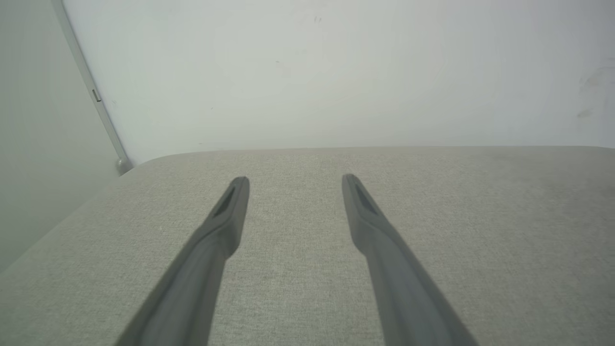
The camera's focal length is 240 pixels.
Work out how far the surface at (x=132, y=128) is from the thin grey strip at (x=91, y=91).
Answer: Taking depth into account, the surface at (x=132, y=128) and the thin grey strip at (x=91, y=91) are 0.149 m apart.
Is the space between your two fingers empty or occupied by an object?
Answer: The space between my fingers is empty, with only the surface visible there.
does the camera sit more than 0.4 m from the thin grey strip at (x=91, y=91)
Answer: Yep
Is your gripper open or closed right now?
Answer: My gripper is open.
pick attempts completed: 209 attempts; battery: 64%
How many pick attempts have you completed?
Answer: I have completed 209 pick attempts.
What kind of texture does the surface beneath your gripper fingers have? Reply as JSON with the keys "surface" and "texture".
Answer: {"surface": "grey", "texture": "finely speckled"}
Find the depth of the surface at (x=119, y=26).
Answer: Looking through the camera, the surface at (x=119, y=26) is about 0.606 m away.
